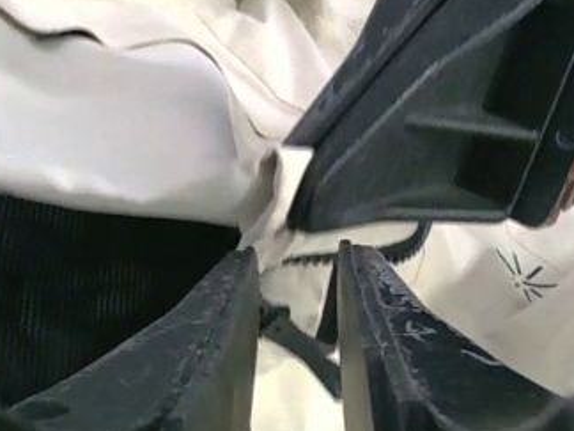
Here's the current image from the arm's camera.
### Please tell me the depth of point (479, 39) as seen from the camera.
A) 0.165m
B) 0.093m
A

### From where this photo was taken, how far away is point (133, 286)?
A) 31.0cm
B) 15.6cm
A

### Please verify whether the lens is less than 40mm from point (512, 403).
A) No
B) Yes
A

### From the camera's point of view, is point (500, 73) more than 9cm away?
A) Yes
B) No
A

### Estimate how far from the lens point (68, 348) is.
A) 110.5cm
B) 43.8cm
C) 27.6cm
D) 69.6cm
C

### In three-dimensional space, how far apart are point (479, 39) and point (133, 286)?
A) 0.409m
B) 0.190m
B

